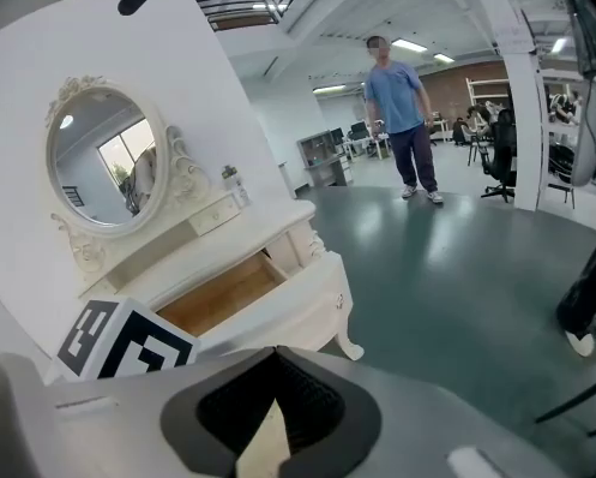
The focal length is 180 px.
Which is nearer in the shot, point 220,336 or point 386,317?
point 220,336

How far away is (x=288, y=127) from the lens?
3.547 meters

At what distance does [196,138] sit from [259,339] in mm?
728

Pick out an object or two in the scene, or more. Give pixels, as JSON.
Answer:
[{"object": "blue shirt", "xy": [393, 105]}]

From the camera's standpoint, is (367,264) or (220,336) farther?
(367,264)

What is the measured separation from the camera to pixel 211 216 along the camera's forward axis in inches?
22.42

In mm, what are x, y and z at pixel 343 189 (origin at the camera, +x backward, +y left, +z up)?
(-3230, -822, 902)

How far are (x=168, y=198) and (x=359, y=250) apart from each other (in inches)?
54.45

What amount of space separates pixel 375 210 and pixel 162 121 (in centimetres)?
207.9

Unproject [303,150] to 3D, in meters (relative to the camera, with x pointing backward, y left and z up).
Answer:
(-3.706, -0.144, 1.869)

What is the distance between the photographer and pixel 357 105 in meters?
5.367

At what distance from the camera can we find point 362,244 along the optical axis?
5.121ft

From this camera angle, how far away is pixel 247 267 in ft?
1.548

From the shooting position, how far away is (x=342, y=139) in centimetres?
521.3

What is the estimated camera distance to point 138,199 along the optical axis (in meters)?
0.550

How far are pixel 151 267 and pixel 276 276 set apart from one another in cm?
48.7

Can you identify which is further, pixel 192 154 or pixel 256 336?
pixel 192 154

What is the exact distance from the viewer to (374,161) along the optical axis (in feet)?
15.478
